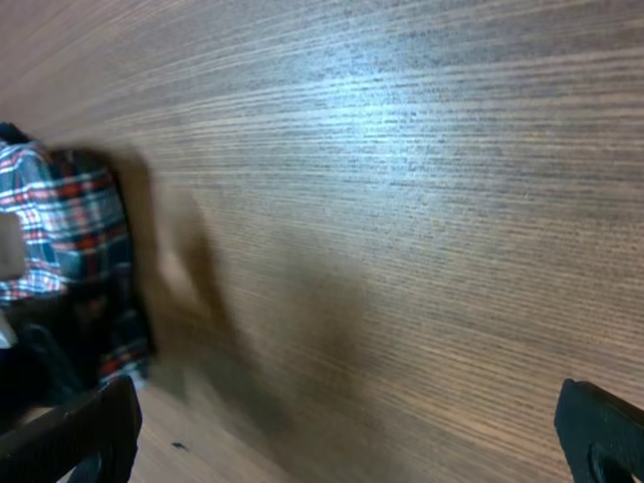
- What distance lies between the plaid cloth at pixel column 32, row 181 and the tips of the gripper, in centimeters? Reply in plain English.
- About 32.4cm.
